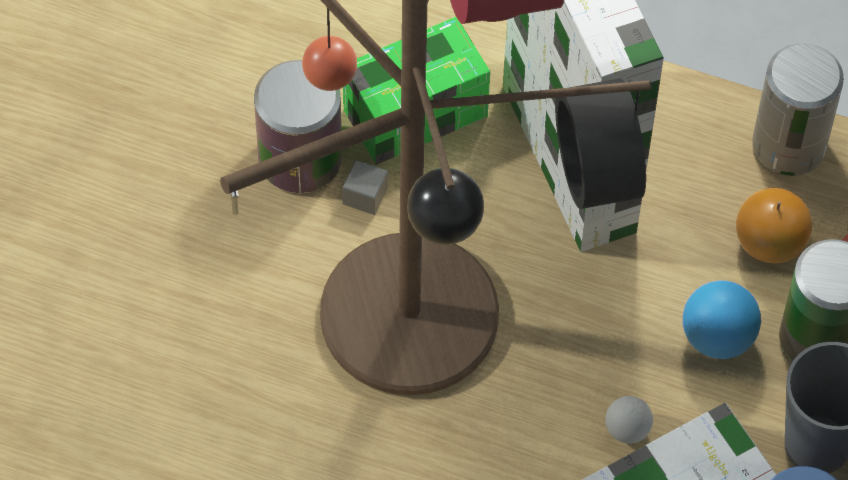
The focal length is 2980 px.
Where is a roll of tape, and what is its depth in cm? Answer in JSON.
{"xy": [601, 147], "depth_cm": 223.5}
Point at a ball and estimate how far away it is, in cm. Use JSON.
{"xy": [629, 419], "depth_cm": 248.1}
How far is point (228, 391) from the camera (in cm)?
253.1
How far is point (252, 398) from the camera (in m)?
2.528
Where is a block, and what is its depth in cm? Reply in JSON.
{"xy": [365, 187], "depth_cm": 259.4}
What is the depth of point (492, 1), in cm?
221.1
